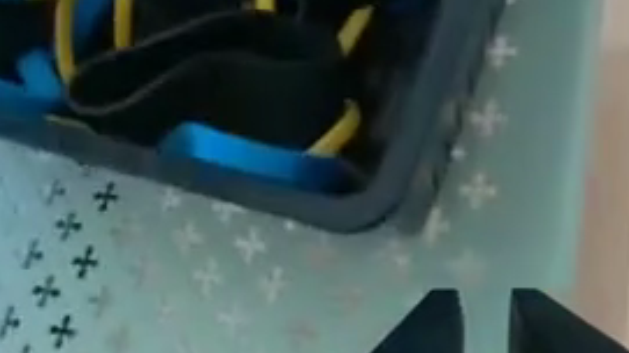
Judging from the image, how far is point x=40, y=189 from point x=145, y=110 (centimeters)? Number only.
5.0
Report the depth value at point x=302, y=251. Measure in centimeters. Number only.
15.7
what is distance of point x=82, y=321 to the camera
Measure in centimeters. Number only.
17.1
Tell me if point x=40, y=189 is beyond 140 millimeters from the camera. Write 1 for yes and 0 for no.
1
